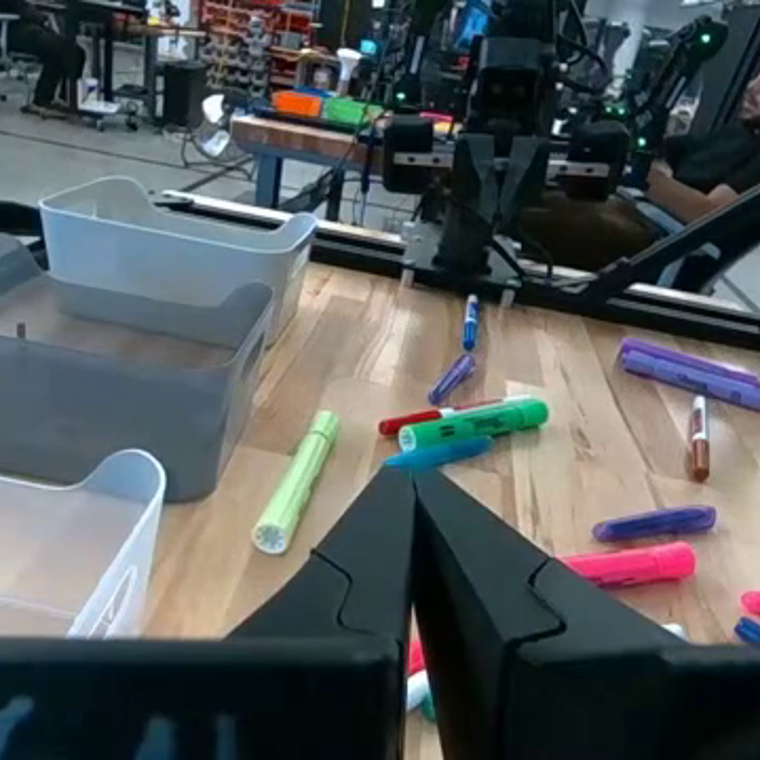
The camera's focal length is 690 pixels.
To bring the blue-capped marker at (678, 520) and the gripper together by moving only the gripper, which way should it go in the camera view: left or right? Right.
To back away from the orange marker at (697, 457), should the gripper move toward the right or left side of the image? Left.
